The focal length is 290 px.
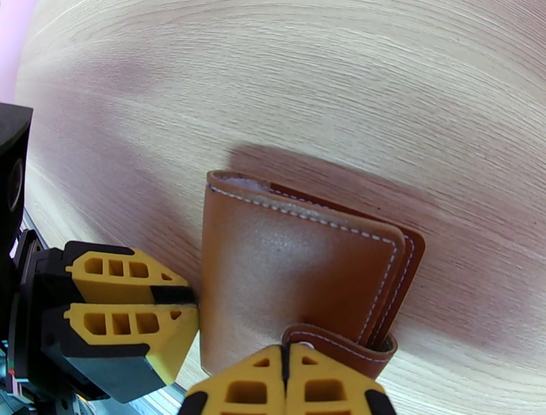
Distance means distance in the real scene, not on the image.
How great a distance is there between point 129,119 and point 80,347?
4.58 inches

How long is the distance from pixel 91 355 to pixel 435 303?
12.8 cm

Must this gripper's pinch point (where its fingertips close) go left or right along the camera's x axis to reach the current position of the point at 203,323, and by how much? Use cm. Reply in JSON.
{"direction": "left", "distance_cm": 3.9}

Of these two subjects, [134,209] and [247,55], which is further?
[134,209]

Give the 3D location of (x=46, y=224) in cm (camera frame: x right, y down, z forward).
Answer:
(-27.8, 1.2, 24.3)

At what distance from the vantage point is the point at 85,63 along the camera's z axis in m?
0.146

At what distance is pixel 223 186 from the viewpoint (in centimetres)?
9.2

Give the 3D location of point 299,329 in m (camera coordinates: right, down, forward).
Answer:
(0.005, 0.037, 0.088)

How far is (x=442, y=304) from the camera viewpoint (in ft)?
0.285

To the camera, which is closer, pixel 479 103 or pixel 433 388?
pixel 479 103

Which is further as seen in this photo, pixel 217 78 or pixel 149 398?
pixel 149 398

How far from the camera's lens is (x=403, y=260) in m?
0.083

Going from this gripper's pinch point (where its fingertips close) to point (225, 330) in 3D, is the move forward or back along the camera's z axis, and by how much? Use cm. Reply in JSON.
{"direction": "forward", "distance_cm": 2.0}

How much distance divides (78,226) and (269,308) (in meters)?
0.195

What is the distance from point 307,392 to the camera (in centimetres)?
7.0

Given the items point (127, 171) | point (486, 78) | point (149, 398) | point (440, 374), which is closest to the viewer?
point (486, 78)

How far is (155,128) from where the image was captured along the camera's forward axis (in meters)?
0.124

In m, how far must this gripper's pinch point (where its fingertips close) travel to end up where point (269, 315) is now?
0.017

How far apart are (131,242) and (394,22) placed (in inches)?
6.79

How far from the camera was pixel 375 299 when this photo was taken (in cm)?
7.9

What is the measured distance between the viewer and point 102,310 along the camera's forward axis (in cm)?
9.7

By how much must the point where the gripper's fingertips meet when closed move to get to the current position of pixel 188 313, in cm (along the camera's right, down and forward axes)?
(-4.5, -0.5, 2.7)

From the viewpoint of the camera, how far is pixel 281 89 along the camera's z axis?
0.094 metres

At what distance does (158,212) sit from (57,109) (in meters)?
0.173

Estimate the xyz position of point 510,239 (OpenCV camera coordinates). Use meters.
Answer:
(0.075, 0.008, 0.071)

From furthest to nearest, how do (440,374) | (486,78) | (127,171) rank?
(127,171)
(440,374)
(486,78)

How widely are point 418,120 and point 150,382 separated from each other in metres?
0.148
